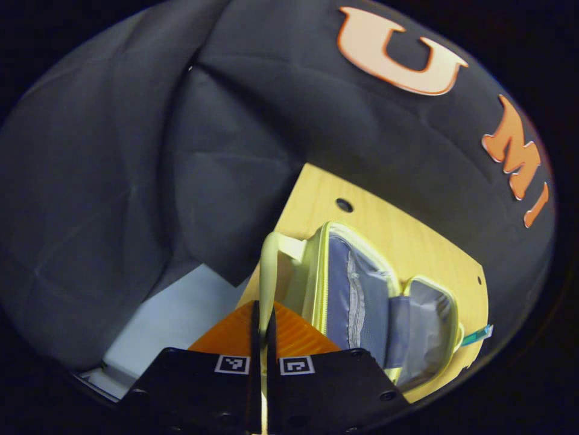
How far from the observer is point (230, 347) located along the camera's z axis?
64 mm

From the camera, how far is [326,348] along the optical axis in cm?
6.9

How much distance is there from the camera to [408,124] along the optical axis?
366mm

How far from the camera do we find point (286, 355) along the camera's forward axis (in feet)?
0.211

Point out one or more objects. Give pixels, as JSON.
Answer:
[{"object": "suitcase", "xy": [362, 296]}]

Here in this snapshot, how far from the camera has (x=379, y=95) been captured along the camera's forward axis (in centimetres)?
34.7
